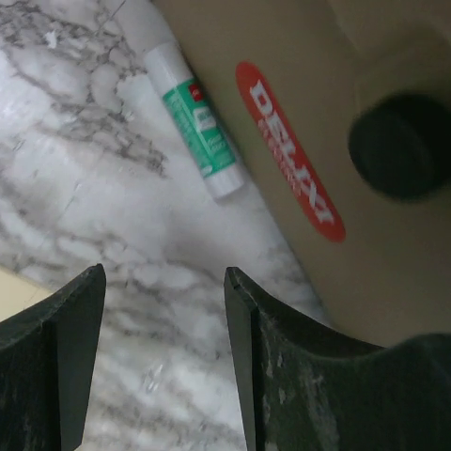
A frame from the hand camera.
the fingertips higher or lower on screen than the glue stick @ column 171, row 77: lower
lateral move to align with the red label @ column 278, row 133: 4.4 centimeters right
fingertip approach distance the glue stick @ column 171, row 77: 9.3 centimeters
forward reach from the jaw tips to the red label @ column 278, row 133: 3.6 centimeters
